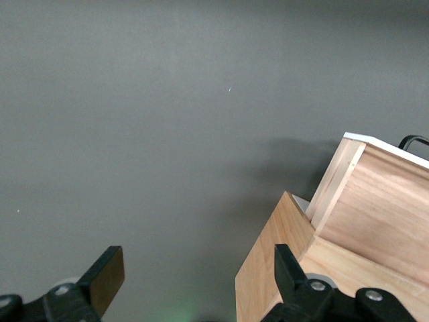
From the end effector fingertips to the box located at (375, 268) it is 14 in.
